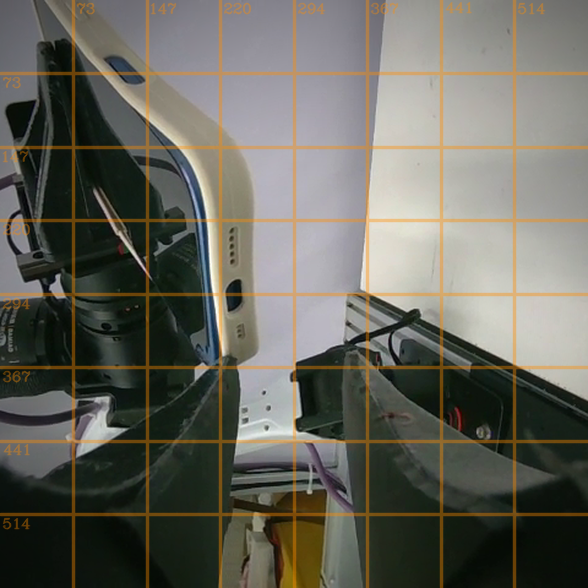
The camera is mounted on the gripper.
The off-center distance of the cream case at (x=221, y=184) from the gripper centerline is 1.8 centimeters left.
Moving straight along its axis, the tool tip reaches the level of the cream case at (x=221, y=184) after 2.6 centimeters.
